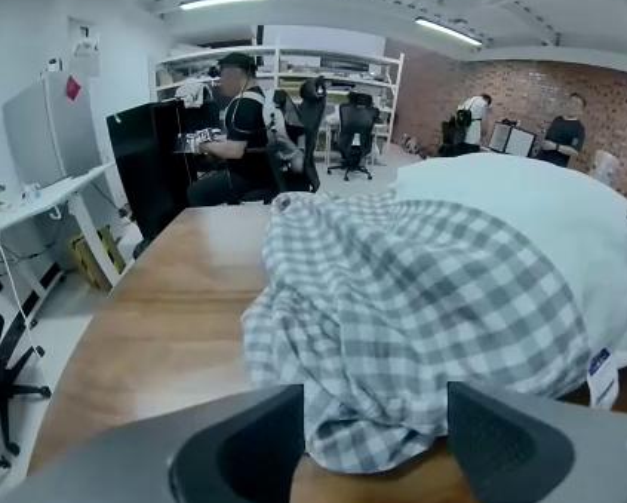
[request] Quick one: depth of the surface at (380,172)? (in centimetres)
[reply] 312.0 centimetres.
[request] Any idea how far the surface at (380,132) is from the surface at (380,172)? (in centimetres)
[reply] 69.9 centimetres.
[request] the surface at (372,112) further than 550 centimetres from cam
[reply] No.
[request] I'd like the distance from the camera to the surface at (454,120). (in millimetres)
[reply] 2777 millimetres.
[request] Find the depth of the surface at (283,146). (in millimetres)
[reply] 1275 millimetres.
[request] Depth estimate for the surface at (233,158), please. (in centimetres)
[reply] 124.6 centimetres.
